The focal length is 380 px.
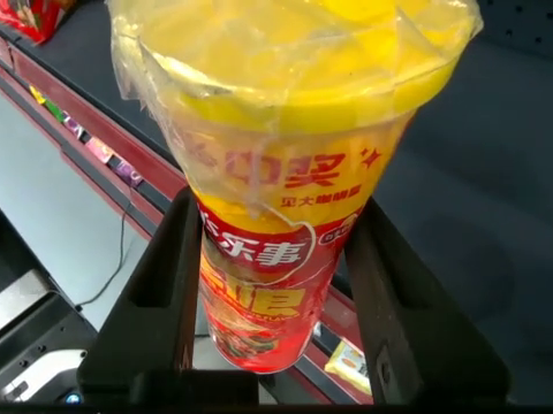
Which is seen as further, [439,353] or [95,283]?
[95,283]

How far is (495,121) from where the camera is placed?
34.6 cm

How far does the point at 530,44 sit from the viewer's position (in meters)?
0.38

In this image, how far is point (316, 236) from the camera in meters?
0.09

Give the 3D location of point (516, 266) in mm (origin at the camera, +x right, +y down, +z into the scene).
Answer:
(165, 41, 277)

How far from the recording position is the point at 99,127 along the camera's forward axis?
0.43 metres

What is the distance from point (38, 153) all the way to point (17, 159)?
0.374 ft

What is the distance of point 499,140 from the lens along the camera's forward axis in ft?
1.10

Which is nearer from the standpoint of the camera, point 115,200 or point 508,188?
point 508,188

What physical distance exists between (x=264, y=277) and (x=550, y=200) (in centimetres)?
28.5

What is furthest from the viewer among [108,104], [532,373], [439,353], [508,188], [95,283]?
[95,283]

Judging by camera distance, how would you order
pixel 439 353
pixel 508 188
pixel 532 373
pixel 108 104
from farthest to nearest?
pixel 108 104 > pixel 508 188 > pixel 532 373 > pixel 439 353

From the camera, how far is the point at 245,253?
0.10 m

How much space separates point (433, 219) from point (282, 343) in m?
0.20

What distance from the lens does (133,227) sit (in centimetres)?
135.1

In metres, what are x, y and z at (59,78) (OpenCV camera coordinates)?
(-0.284, -0.168, 0.466)

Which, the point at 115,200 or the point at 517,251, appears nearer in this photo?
the point at 517,251

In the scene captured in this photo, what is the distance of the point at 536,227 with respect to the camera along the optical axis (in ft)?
0.95

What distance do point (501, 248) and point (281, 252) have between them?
0.25 m

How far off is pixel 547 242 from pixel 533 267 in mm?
24

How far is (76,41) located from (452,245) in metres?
0.53

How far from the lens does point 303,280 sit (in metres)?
0.11

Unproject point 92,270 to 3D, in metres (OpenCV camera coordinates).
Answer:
(-0.684, 0.239, 1.340)
